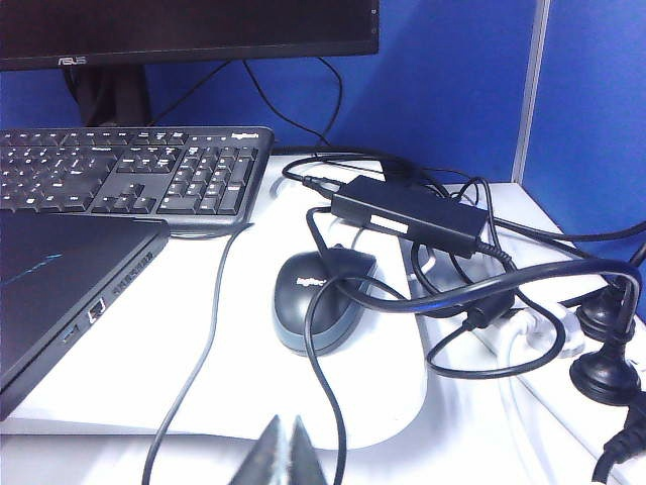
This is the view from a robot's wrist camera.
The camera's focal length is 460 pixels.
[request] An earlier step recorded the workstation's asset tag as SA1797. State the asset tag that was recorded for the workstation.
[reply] The recorded asset tag is SA1797.
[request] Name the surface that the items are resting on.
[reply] A white desk
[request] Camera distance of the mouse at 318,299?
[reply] 0.255m
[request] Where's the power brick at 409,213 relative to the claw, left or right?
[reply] Right
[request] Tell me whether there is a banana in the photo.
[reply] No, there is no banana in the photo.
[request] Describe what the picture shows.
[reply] A cluttered white desk against a blue partition holds a keyboard, a mouse, part of a laptop, the base of a monitor, and a tangle of black cables with a power adapter.
